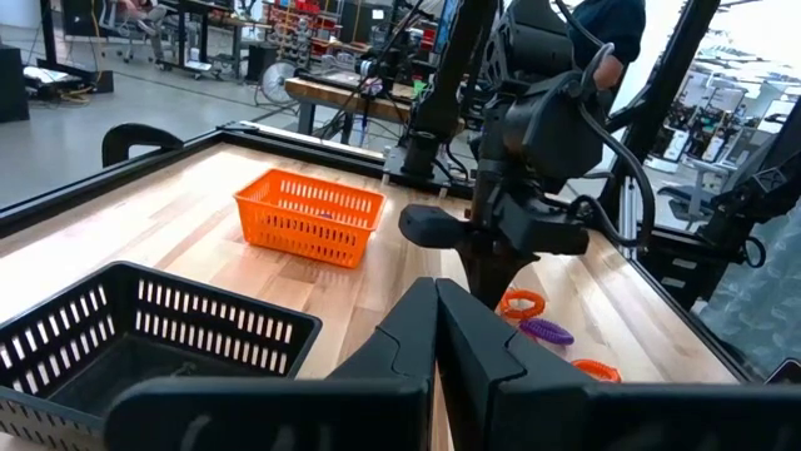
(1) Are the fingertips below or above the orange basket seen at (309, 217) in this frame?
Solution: In the frame, the fingertips are below the orange basket seen at (309, 217).
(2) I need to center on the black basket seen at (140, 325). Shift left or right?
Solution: Going by the photo, left.
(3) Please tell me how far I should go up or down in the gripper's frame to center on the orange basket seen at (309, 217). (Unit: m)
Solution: You'd move 0.075 metres down.
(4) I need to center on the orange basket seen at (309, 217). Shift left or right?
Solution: Going by the photo, left.
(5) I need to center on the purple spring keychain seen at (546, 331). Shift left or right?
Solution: Going by the photo, right.
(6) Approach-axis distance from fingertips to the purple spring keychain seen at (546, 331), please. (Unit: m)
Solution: Something like 0.246 metres.
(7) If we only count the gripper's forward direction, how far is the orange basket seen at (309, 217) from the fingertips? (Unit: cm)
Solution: Around 30.0 centimetres forward.
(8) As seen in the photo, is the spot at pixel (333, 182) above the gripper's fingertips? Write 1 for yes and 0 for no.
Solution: 1.
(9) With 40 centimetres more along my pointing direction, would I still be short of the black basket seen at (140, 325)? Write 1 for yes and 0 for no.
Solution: 0
